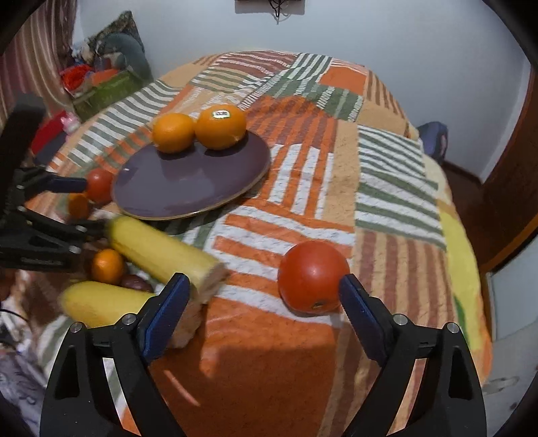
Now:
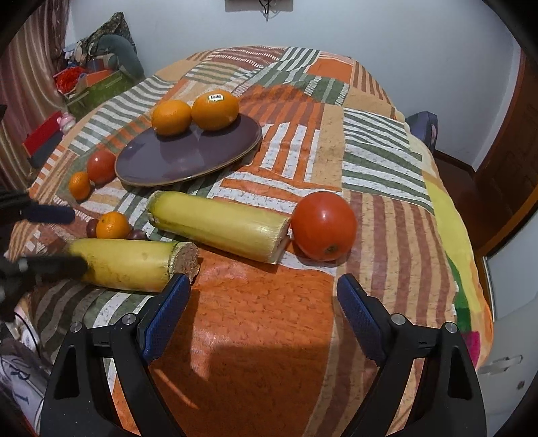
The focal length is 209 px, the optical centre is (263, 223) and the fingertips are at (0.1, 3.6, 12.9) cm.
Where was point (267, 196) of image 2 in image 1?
[275, 238]
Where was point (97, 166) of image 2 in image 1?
[95, 184]
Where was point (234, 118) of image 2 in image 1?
[241, 137]
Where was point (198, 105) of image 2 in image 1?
[202, 121]
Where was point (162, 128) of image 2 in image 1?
[162, 146]
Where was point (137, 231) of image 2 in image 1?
[132, 277]
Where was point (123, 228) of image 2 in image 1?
[119, 268]
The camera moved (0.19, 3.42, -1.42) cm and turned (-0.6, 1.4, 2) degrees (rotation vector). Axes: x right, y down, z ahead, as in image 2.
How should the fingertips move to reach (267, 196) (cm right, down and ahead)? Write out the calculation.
Match in image 1: (275, 238)
Lens distortion: small
Corrected for the turn = (275, 238) rotated by (0.6, -1.4, -2) degrees = (270, 235)
Parallax in y = 235 - 196 = 39 px
Pixels from centre = 235 - 223 = 12 px
Depth = (focal length * move down - pixels from centre * move ahead) / parallax = (209 * 3.42 - 12 * (-1.42)) / 39 = (714.78 - (-17.04)) / 39 = 731.82 / 39 = 18.8 cm
Right of the camera = (x - centre x) * depth / focal length = (267 - 263) * 18.8 / 209 = 0.4 cm
Down from the camera = (y - centre y) * depth / focal length = (196 - 223) * 18.8 / 209 = -2.4 cm
From the fingertips = (right, down, depth) - fingertips = (0.4, -2.4, 18.8) - (0.1, 3.6, 12.9) = (0.3, -6.0, 5.9) cm
Between the fingers? no
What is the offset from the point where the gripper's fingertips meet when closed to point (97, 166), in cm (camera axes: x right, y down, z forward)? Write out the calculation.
Match in image 1: (95, 184)
Lens distortion: too large to triangulate
Estimated depth ~ 19.5 cm
Right of the camera ~ -21.1 cm
Down from the camera ~ -7.2 cm
From the fingertips = (right, down, depth) - fingertips = (-21.1, -7.2, 19.5) - (0.1, 3.6, 12.9) = (-21.2, -10.8, 6.6) cm
Between the fingers? no
